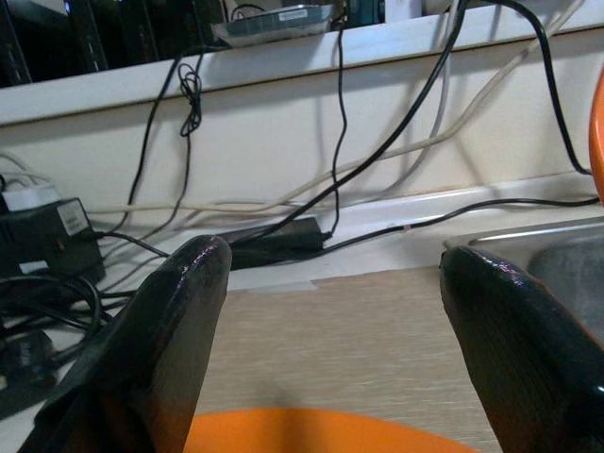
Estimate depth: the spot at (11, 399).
10.4 inches

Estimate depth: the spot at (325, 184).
18.7 inches

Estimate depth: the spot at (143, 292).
2.8 inches

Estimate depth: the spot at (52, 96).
17.1 inches

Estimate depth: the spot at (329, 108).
17.8 inches

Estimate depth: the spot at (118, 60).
19.1 inches

